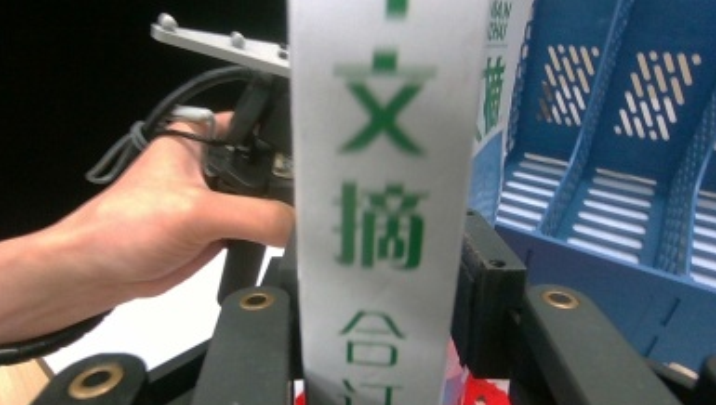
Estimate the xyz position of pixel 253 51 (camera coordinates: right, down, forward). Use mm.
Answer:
(-46, -68, 180)

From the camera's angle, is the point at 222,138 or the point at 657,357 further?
the point at 657,357

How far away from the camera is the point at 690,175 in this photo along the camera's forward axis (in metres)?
0.33

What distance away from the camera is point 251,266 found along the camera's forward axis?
0.24 metres

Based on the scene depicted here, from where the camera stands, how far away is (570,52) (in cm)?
43.0

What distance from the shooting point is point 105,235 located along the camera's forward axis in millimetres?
176

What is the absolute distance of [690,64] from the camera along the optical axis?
14.86 inches

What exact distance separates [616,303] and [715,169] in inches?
10.11

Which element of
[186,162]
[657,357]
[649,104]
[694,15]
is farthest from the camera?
[649,104]

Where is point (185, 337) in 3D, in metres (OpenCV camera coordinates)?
(-0.147, 0.115, 0.337)

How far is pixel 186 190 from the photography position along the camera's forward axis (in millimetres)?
181

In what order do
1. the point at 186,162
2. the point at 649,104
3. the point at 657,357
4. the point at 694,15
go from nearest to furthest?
the point at 186,162, the point at 657,357, the point at 694,15, the point at 649,104

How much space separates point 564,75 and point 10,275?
498mm

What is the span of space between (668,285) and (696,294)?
0.50 inches

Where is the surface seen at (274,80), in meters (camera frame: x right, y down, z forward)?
(-0.039, -0.056, 0.186)

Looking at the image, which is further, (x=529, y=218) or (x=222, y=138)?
(x=529, y=218)

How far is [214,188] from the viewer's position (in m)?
0.20

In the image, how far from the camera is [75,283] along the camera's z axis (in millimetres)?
185

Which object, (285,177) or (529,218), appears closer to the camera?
(285,177)

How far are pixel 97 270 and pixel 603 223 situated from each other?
1.392ft

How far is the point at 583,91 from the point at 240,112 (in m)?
0.40

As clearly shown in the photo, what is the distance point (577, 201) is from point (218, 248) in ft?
1.23

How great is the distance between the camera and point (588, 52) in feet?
1.39
